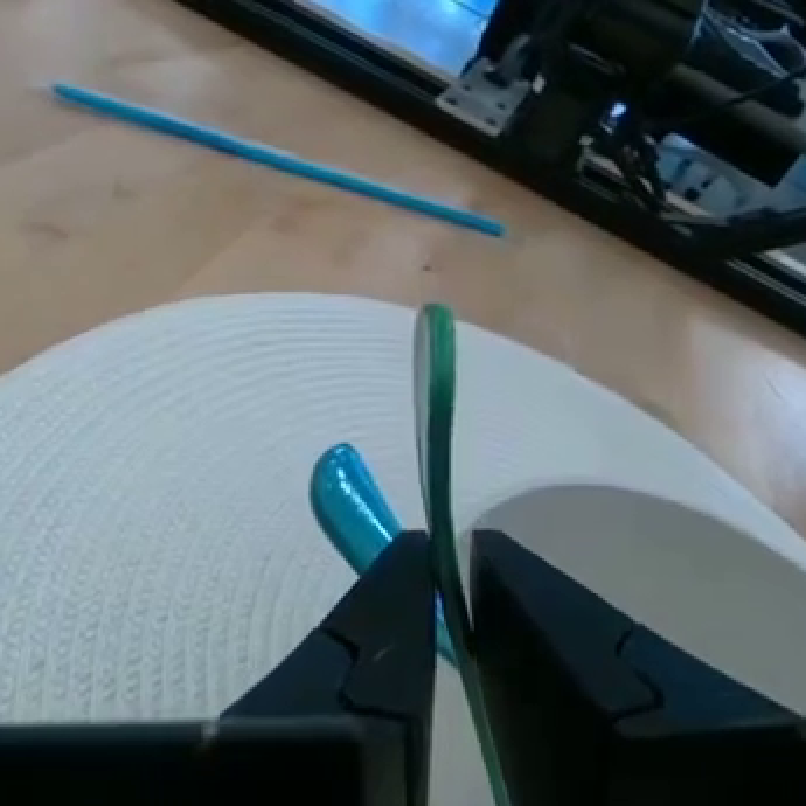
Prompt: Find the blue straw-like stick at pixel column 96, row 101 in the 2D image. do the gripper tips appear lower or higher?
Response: lower

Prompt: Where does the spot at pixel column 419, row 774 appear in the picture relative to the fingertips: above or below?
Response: below

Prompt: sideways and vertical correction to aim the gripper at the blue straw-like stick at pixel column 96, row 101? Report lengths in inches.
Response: 6.0 inches to the left, then 3.1 inches up

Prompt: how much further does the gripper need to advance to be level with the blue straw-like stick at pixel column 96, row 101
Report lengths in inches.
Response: 12.5 inches

